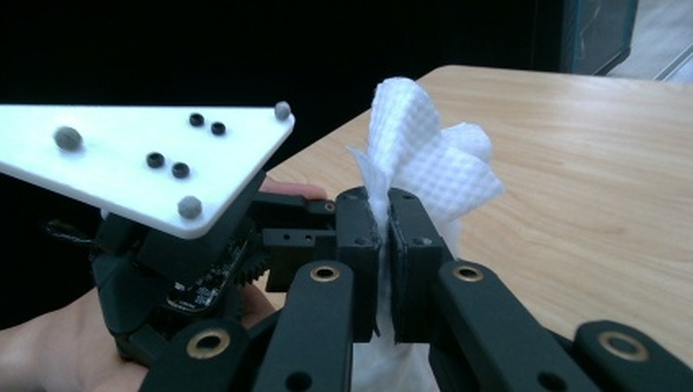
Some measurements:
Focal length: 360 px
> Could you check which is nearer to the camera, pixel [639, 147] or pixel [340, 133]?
Pixel [639, 147]
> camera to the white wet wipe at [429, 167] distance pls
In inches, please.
4.7 inches
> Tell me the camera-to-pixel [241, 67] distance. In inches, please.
35.3 inches
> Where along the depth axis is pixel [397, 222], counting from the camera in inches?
3.3 inches
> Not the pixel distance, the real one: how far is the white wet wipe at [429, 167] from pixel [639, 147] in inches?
12.5 inches
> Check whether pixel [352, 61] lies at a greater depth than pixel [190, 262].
Yes
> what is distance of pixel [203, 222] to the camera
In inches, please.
3.3 inches
